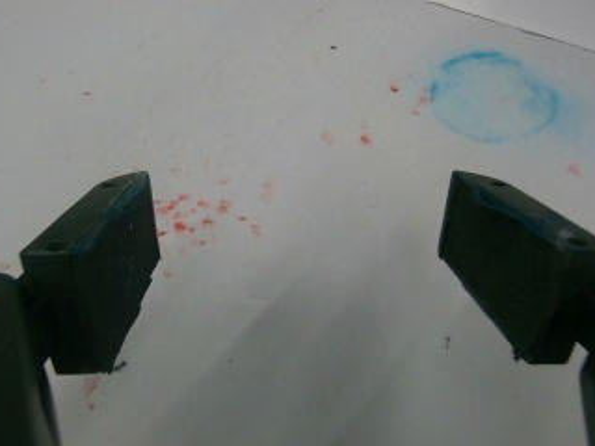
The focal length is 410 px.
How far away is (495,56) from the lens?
0.171 meters

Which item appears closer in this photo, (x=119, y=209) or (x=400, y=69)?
(x=119, y=209)

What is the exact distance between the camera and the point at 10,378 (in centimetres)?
5.3

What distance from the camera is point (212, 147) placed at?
164mm

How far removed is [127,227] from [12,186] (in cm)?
11.5

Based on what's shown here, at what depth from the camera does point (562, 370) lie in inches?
4.36

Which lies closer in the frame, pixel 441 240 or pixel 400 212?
pixel 441 240

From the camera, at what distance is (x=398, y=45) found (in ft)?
0.597

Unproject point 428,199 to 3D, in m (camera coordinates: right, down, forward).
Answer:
(0.045, -0.008, 0.141)

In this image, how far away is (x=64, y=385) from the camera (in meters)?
0.121

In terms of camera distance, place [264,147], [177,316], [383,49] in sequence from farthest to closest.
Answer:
[383,49]
[264,147]
[177,316]

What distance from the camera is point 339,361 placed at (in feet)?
0.386

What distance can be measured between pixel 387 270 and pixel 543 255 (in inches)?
2.31

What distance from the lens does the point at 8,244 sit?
150 mm

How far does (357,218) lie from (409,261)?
0.074ft

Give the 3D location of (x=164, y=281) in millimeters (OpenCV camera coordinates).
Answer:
(-45, 20, 136)

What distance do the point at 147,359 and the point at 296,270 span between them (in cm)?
5.4
